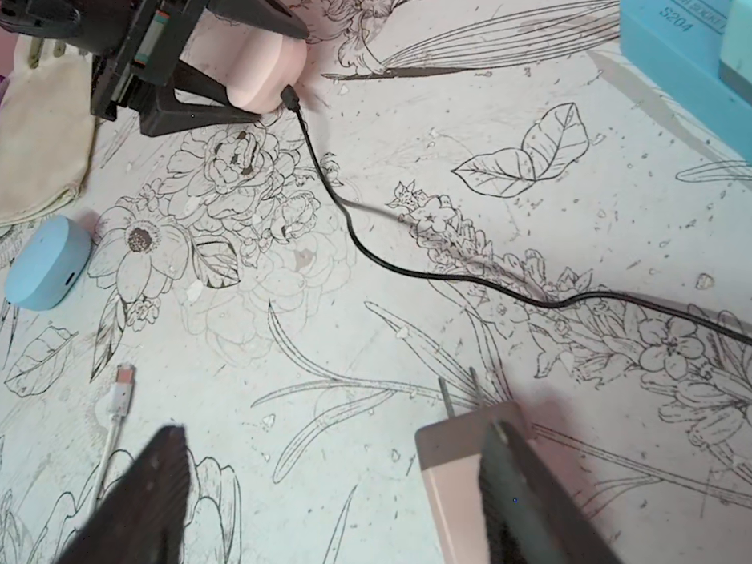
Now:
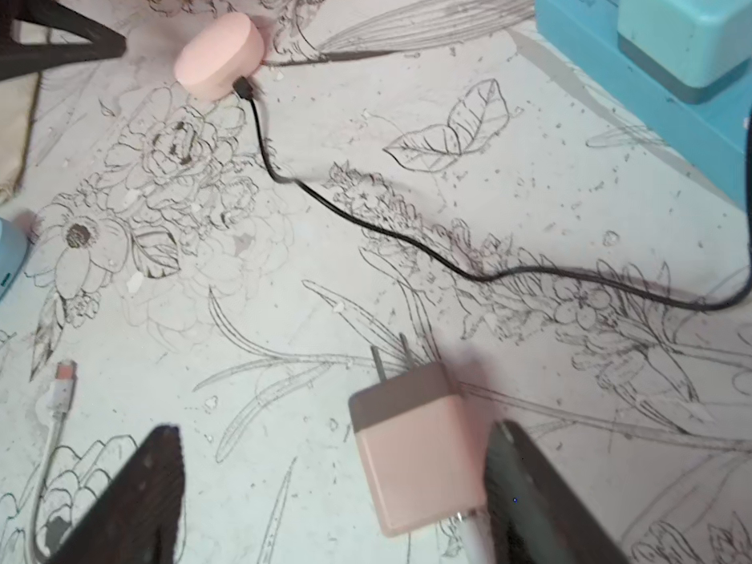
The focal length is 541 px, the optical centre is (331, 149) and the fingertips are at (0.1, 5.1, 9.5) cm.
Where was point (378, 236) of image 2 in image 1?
[445, 262]
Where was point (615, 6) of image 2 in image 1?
[718, 32]
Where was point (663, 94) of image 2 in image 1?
out of view
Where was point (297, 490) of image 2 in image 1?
[357, 521]
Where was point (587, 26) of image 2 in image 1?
[681, 51]
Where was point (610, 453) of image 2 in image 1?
[702, 517]
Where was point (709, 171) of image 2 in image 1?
out of view
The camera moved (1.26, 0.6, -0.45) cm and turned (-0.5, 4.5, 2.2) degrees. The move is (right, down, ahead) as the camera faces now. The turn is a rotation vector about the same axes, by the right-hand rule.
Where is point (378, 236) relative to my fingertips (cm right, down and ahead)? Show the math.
Match in image 1: (445, 262)
Lens distortion: small
Corrected for the turn = (445, 262) rotated by (0.5, -4.5, -2.2) degrees = (405, 252)
Disparity in x = 405 − 378 = 27 px
Pixels from centre = 405 − 331 = 74 px
Depth = (focal length × move right − pixels from centre × move ahead) / disparity = (541 × 1.26 − 74 × (-0.45)) / 27 = (681.66 − (-33.3)) / 27 = 714.96 / 27 = 26.5 cm
Right of the camera ≈ 2.3 cm
Down from the camera ≈ 4.0 cm
Offset = (right, down, depth) − fingertips = (2.3, 4.0, 26.5) − (0.1, 5.1, 9.5) = (2.2, -1.1, 17.0) cm
If I closed now, would that point be between the fingertips? no
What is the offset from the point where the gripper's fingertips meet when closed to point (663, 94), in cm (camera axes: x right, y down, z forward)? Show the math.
Match in image 1: out of view, so can't triangulate
Estimated depth ≈ 21.0 cm
Right of the camera = (x − centre x) × depth / focal length = (663 − 331) × 21.0 / 541 = 12.9 cm
Down from the camera = (y − centre y) × depth / focal length = (94 − 149) × 21.0 / 541 = -2.1 cm
Offset = (right, down, depth) − fingertips = (12.9, -2.1, 21.0) − (0.1, 5.1, 9.5) = (12.8, -7.2, 11.5) cm
If I closed now, would that point be between the fingertips? no
